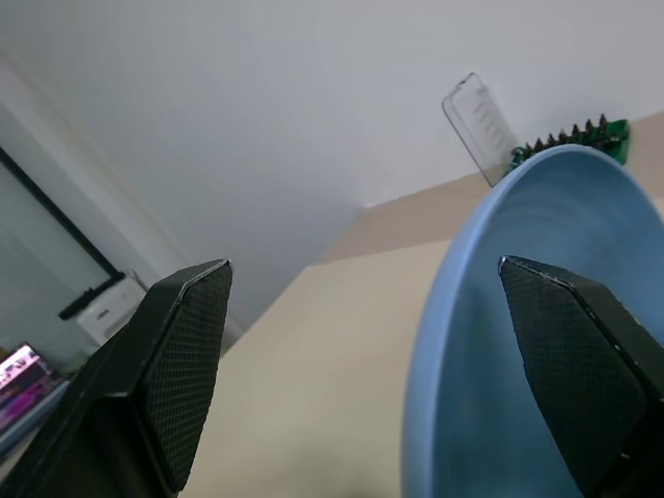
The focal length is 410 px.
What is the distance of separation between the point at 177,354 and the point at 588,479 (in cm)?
7.3

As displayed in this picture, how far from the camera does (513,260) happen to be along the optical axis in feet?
0.312

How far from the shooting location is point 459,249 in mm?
97

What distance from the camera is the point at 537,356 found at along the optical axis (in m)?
0.083

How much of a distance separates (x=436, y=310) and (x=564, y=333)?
26mm

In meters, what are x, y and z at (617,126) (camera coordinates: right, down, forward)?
(0.357, -0.151, 0.495)

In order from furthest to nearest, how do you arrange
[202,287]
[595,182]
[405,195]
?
1. [405,195]
2. [595,182]
3. [202,287]

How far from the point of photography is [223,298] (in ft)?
0.316

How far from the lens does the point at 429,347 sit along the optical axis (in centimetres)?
8.9

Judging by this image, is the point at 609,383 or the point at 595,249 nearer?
the point at 609,383

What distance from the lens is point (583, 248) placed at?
14.6 centimetres

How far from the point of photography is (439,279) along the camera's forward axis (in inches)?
3.74

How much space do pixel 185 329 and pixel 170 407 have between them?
0.013m

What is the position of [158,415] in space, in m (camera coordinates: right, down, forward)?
(-0.025, 0.025, 0.061)

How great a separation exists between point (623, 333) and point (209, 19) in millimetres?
887

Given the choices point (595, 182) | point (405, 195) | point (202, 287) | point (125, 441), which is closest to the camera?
point (125, 441)

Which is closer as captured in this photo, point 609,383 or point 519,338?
point 609,383

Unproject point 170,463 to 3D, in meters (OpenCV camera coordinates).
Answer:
(-0.025, 0.034, 0.065)

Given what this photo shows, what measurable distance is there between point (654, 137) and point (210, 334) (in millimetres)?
558

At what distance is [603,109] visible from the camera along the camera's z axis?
52.2cm

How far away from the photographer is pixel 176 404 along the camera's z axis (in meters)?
0.067

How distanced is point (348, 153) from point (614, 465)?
0.774 m
